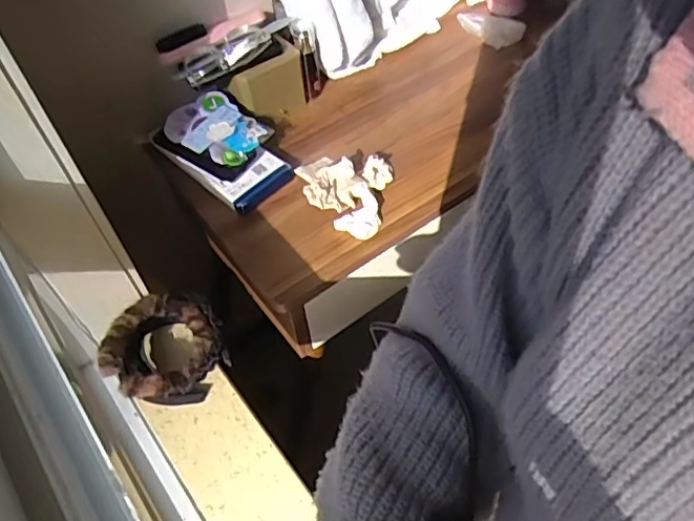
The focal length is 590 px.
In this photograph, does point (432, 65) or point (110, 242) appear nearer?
point (110, 242)

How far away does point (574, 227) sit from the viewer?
9.28 inches

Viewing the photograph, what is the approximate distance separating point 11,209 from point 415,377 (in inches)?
21.32

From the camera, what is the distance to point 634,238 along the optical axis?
204 millimetres

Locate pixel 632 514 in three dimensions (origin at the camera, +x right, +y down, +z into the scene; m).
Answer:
(0.099, 0.087, 0.199)

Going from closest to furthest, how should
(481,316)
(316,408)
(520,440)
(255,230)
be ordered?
1. (520,440)
2. (481,316)
3. (255,230)
4. (316,408)

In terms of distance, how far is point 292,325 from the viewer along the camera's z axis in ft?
2.779

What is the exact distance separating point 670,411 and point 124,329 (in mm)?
784

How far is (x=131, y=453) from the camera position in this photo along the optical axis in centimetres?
83.4

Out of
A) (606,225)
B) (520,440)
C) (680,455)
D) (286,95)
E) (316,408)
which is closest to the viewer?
(680,455)

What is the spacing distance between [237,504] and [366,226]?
0.418 m

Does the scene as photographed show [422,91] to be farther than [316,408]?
No

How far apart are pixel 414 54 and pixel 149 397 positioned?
788 millimetres

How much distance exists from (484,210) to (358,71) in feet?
2.911

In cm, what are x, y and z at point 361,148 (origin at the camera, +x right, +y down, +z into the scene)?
(2.5, -18.6, 97.8)

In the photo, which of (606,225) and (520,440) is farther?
(520,440)

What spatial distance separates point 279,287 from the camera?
816 millimetres

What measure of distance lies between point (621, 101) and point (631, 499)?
0.461 feet

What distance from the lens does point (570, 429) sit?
235mm

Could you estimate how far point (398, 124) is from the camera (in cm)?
101.7

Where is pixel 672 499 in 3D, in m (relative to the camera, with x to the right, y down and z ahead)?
(0.106, 0.078, 0.187)

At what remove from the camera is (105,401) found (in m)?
0.883

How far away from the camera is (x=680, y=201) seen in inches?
7.61
